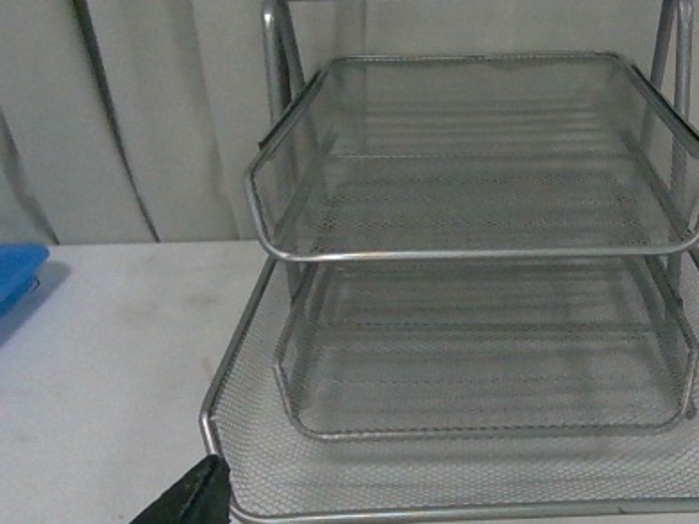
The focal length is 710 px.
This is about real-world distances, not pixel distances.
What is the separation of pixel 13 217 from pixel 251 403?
50.8cm

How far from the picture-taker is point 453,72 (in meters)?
0.63

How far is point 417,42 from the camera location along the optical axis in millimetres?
624

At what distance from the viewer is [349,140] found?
0.66 meters

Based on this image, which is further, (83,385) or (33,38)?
(33,38)

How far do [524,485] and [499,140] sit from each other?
39.9 centimetres

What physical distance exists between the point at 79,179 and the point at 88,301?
0.13 meters

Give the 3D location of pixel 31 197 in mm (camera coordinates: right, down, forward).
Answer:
(-313, -63, 750)

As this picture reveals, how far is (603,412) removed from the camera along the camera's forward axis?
0.48 metres

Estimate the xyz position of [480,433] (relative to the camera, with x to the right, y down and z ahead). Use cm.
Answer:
(8.8, 11.6, 47.0)

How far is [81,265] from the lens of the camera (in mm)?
736

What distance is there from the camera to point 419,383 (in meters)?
0.52

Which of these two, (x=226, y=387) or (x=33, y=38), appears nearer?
(x=226, y=387)

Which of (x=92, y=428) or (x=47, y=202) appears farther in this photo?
(x=47, y=202)

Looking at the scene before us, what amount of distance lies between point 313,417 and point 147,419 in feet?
0.40

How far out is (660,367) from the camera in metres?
0.51

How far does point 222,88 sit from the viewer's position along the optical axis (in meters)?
0.65

